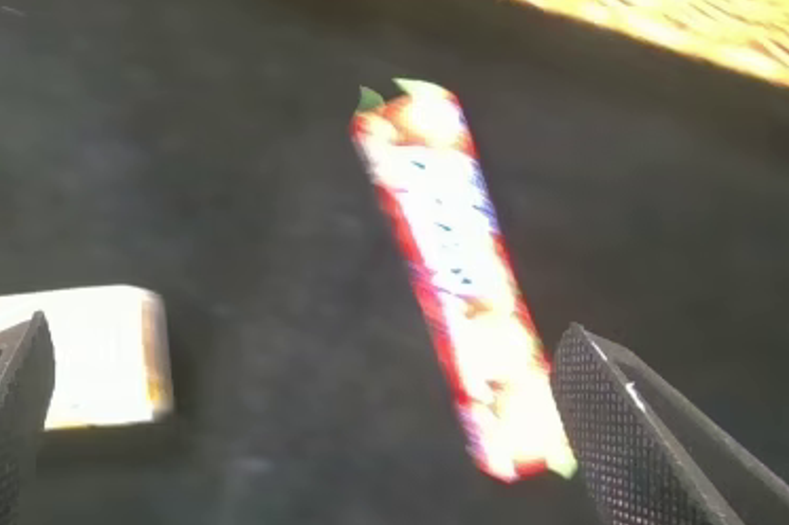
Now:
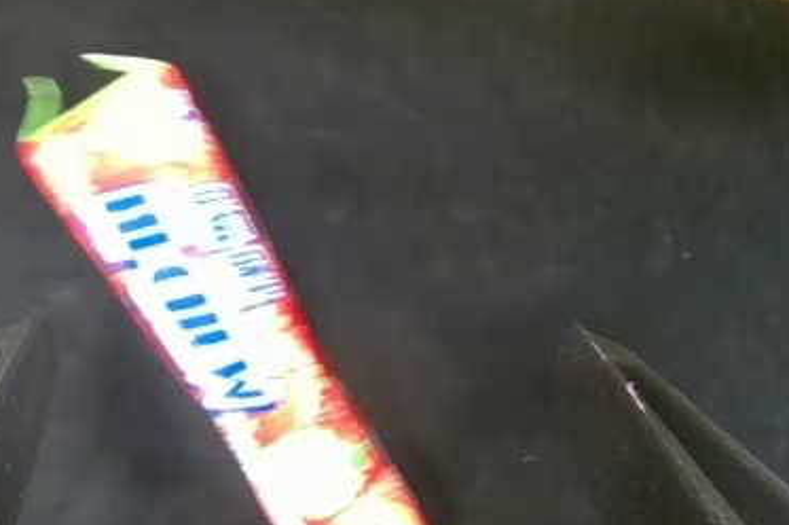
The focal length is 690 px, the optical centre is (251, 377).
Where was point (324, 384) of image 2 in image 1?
[517, 292]
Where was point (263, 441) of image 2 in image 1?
[467, 316]
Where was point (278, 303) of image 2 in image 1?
[494, 236]
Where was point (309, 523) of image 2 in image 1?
[490, 384]
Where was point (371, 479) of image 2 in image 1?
[537, 362]
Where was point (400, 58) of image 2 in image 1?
[581, 111]
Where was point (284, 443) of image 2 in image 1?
[481, 320]
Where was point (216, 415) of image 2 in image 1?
[441, 292]
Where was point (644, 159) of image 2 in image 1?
[734, 192]
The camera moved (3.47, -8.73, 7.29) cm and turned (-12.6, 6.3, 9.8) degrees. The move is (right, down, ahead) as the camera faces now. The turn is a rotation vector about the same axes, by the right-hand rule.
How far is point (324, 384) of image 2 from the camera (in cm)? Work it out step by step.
In image 1: (517, 292)
Lens distortion: small
Without the rotation = (517, 292) rotated by (12.6, -6.3, -9.8) degrees = (414, 98)
Parallax in y = 98 - 384 = -286 px
Pixels from centre = 98 - 377 = -279 px
Depth = (focal length * move down - pixels from centre * move ahead) / parallax = (690 * (-8.73) - (-279) * 7.29) / (-286) = (-6023.7 - (-2033.91)) / (-286) = -3989.79 / (-286) = 14.0 cm
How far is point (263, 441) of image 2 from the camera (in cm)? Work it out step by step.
In image 1: (467, 316)
Lens distortion: small
Without the rotation = (467, 316) rotated by (12.6, -6.3, -9.8) degrees = (368, 131)
Parallax in y = 131 - 441 = -310 px
Pixels from centre = 131 - 377 = -246 px
Depth = (focal length * move down - pixels from centre * move ahead) / parallax = (690 * (-8.73) - (-246) * 7.29) / (-310) = (-6023.7 - (-1793.34)) / (-310) = -4230.36 / (-310) = 13.6 cm
